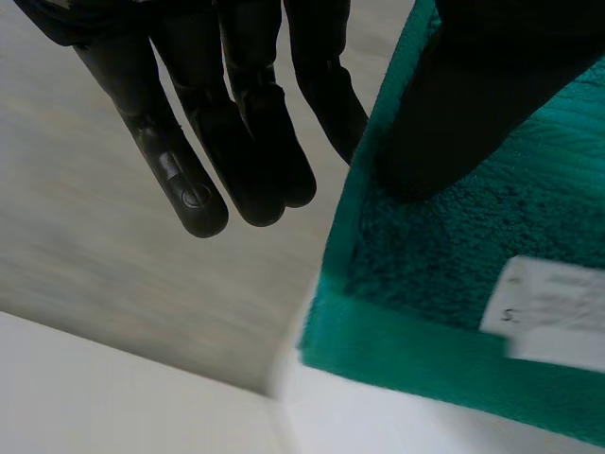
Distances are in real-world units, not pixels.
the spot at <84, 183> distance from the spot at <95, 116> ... 9.3 cm
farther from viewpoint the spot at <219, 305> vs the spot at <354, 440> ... the spot at <219, 305>
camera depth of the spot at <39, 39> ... 47.2 cm
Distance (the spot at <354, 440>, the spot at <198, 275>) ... 31.7 cm
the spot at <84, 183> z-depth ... 50.8 cm
